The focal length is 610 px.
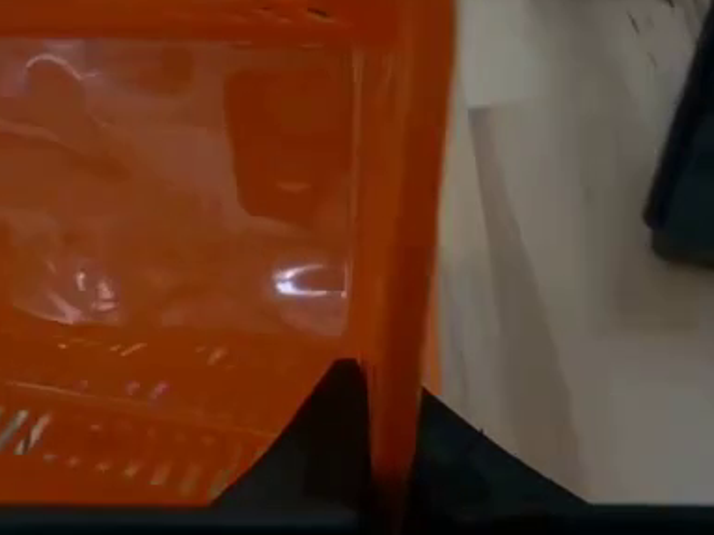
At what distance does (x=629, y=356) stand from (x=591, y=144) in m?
0.121

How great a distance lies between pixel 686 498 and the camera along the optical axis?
0.886 ft

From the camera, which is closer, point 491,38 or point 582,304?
point 582,304

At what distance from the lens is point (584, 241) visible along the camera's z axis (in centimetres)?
32.5

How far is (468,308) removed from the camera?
0.320m

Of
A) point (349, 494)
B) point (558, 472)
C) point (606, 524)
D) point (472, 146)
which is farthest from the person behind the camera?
point (472, 146)

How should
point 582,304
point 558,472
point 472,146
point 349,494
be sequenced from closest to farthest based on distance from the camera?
point 349,494 < point 558,472 < point 582,304 < point 472,146

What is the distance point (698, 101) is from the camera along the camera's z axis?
34.4 centimetres

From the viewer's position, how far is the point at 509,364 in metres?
0.305

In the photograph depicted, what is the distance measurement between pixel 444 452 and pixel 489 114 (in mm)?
321

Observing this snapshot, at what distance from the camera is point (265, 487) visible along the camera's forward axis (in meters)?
0.062

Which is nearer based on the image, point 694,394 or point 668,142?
point 694,394

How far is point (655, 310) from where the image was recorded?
30.5 centimetres

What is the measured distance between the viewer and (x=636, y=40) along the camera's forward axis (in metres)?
0.368

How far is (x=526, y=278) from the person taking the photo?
321mm

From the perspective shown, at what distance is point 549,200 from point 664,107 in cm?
8.5

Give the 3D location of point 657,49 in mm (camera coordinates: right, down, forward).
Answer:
(172, -125, 363)

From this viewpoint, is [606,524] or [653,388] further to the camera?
[653,388]

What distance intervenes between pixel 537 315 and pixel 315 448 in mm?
260

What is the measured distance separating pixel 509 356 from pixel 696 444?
0.089 metres

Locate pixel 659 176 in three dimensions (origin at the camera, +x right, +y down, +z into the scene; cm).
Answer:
(15.4, -4.6, 32.1)

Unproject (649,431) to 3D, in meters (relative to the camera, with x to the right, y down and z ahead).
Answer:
(0.134, 0.076, 0.283)

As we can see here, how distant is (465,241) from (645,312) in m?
0.096
